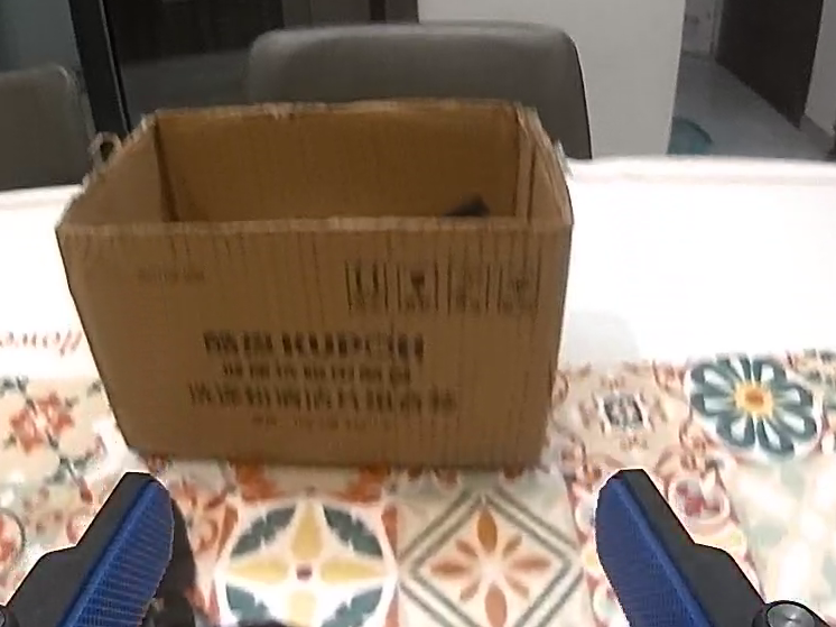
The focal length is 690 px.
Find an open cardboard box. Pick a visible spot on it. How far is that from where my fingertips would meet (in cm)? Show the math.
Where the fingertips would meet: at (388, 484), depth ≈ 12.9 cm
Open cardboard box: at (316, 306), depth ≈ 29.9 cm
Forward = object depth − fingertip depth = 29.9 − 12.9 = 17.0 cm
Right of the fingertips ≈ -3.0 cm
Down from the fingertips ≈ -3.1 cm
Total distance = √(forward² + right² + down²) = √(17.0² + (-3.0)² + (-3.1)²) = 17.5 cm
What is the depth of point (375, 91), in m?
0.713
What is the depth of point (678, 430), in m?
0.374
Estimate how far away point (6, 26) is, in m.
1.447
